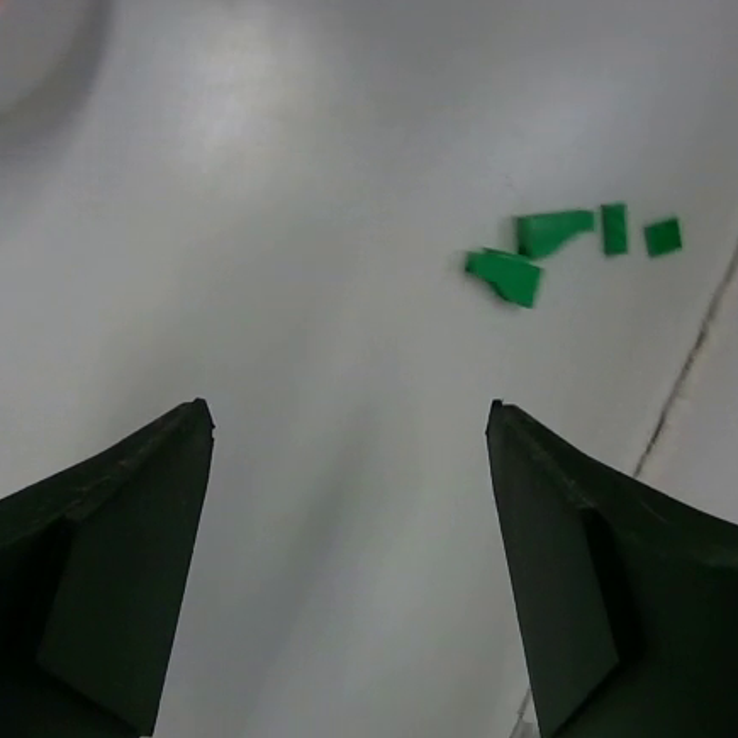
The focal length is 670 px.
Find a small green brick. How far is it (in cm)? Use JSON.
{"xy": [613, 216], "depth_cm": 30.8}
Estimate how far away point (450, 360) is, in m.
0.31
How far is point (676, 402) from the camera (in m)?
0.33
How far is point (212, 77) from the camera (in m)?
0.27
